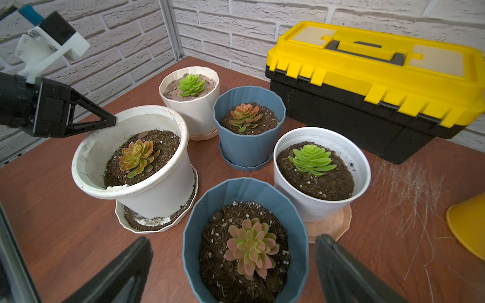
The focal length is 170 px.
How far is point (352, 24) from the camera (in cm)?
41.4
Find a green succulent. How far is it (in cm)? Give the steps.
Location: (310, 160)
Opposite edges: (309, 173), (316, 146)
Span in the image = √((316 − 309)² + (173 − 146)²) = 28 px
Actual span ≈ 4.1 cm
Depth = focal length × actual span / span in the image = 170 × 4.1 / 28 = 24.9 cm
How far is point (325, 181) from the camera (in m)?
0.263
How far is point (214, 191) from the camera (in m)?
0.230
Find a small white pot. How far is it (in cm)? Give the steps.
Location: (315, 209)
Opposite edges: (287, 132), (348, 204)
Span in the image = √((348 − 287)² + (204 − 132)²) = 94 px
Actual span ≈ 13.1 cm
Depth = focal length × actual span / span in the image = 170 × 13.1 / 94 = 23.7 cm
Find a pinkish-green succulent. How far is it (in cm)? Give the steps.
Location: (251, 244)
Opposite edges: (226, 244), (277, 252)
Span in the image = √((277 − 226)² + (252 − 244)²) = 52 px
Actual span ≈ 6.3 cm
Depth = focal length × actual span / span in the image = 170 × 6.3 / 52 = 20.6 cm
